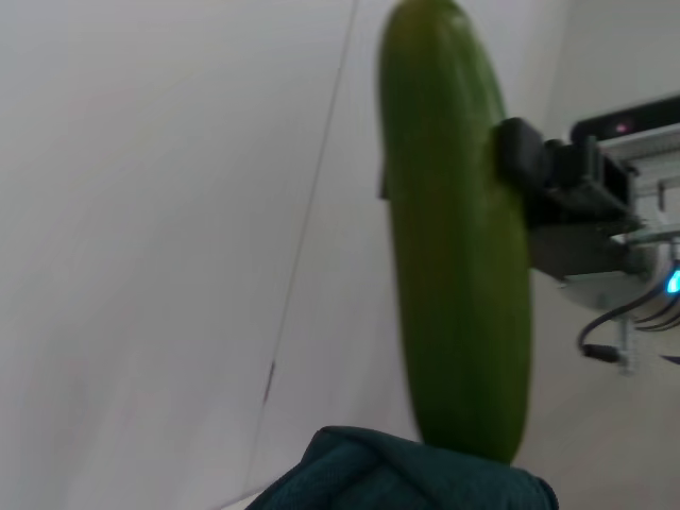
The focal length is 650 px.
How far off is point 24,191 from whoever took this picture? 37.4 cm or so.
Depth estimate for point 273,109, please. About 57.9 cm.
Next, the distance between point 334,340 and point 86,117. Somewhere around 47.2 cm.
